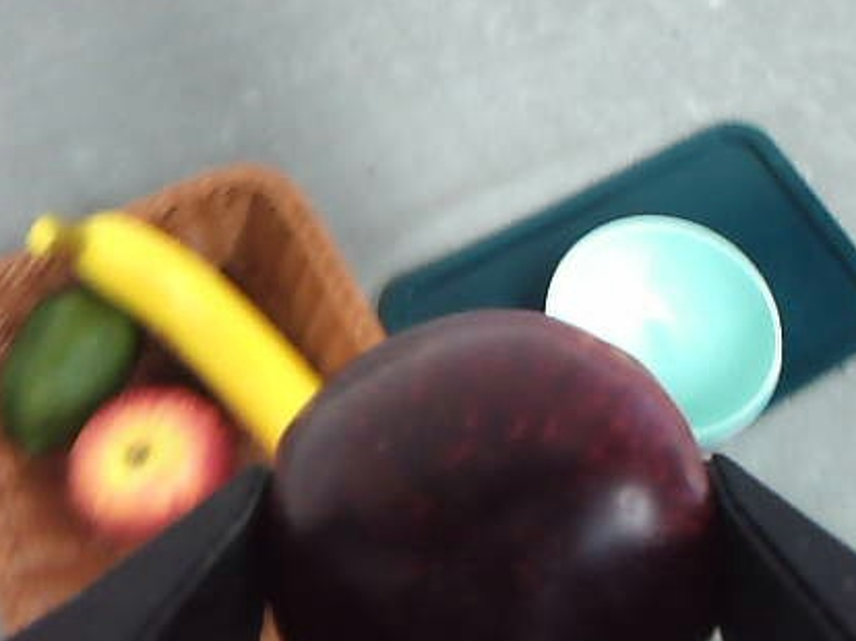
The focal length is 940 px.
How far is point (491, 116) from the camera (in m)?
0.587
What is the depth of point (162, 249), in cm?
45.2
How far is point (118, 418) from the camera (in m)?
0.416
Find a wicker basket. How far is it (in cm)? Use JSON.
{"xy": [11, 509], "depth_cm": 42.0}
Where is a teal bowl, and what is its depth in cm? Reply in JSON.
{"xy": [666, 313], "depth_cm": 52.9}
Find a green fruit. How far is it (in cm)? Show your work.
Pixel: (65, 364)
Edge pixels: (17, 439), (109, 302)
Size in pixels = sqrt((109 - 17)^2 + (439 - 302)^2) = 165 px
Physical size ≈ 7.5 cm
Depth = focal length * physical size / size in pixels = 940 * 7.5 / 165 = 42.7 cm
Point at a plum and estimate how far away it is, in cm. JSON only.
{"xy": [493, 532], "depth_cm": 9.5}
